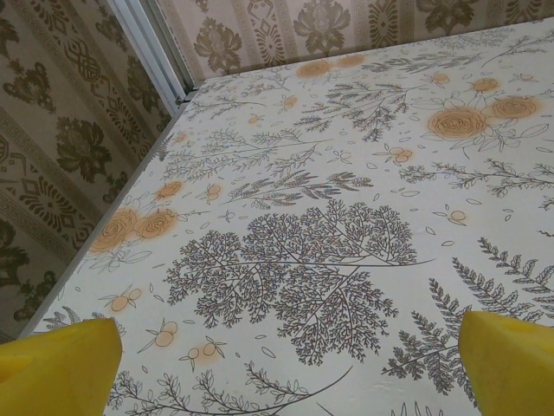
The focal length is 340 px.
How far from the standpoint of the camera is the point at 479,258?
0.571 ft

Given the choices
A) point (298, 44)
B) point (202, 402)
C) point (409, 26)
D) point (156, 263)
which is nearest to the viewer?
point (202, 402)

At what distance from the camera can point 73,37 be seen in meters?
0.35

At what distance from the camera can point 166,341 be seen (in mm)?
189

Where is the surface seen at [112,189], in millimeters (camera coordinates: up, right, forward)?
(22, -195, 391)

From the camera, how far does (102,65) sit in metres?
0.38

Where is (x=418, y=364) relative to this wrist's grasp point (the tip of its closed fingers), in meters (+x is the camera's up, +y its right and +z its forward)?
(-0.035, 0.060, 0.054)

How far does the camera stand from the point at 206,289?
207mm

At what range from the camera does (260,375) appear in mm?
163

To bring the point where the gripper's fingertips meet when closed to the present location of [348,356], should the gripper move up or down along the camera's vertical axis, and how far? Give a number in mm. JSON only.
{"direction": "down", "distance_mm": 35}

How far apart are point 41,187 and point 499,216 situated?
369mm

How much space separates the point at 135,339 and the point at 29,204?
7.63 inches

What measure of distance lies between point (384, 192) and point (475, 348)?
0.481 ft

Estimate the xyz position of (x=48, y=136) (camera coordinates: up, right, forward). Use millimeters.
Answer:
(69, -222, 321)

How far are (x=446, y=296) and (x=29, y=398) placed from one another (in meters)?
0.17

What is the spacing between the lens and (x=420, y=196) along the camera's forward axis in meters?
0.21

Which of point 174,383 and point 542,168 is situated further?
point 542,168

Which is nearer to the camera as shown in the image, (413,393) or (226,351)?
(413,393)

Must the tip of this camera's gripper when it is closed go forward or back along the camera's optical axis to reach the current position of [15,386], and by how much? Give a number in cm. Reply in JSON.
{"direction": "back", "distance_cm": 3.2}

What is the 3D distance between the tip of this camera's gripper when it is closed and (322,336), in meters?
0.08

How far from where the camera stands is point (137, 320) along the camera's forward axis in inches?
8.07

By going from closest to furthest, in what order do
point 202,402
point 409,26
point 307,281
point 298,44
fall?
point 202,402, point 307,281, point 409,26, point 298,44

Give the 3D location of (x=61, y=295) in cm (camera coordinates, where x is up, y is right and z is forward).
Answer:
(-6.1, -15.5, 23.7)

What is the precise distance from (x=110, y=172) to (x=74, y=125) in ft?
0.21

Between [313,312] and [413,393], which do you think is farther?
[313,312]

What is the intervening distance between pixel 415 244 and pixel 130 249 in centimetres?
19.8

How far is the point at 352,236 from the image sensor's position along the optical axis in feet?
0.68
